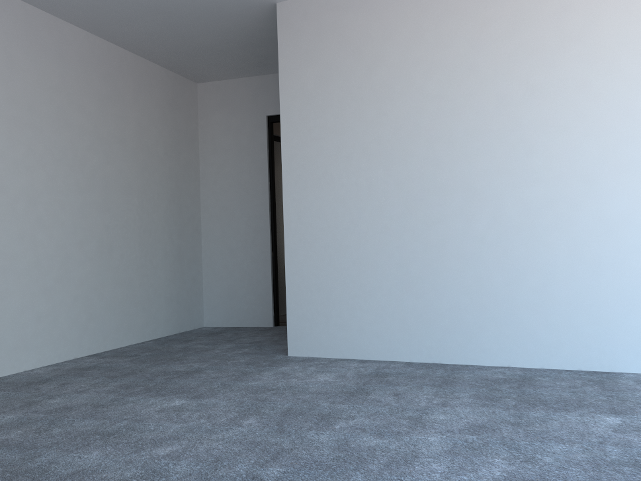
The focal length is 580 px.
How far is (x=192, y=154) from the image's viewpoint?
601 cm

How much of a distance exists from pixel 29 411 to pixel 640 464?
106 inches

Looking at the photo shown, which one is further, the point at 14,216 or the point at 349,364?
the point at 14,216

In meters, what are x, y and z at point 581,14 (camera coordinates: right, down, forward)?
(1.47, -1.28, 3.14)

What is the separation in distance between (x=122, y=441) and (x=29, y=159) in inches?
99.9

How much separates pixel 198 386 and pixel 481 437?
1.73 meters

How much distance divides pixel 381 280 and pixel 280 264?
319 cm

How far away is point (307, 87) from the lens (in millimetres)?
4043

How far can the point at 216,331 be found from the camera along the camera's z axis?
569 centimetres

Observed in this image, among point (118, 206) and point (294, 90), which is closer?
point (294, 90)

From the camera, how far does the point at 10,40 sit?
4.07m

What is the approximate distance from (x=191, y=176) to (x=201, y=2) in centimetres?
213

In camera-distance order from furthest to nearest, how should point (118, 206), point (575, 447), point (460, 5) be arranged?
point (118, 206)
point (460, 5)
point (575, 447)

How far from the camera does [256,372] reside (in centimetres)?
361

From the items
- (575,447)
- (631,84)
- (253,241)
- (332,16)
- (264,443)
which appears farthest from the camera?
(253,241)

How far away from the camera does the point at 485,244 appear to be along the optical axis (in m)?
3.42

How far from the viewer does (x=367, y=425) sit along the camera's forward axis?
7.85 ft

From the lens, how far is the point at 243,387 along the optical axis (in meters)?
3.22

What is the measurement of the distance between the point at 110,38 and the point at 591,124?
12.4ft

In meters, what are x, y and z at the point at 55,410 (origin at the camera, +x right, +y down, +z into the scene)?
(-1.27, 0.82, 2.96)

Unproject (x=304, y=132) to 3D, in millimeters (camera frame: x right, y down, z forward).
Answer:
(-107, -748, 4055)

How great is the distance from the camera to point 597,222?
3.10 metres
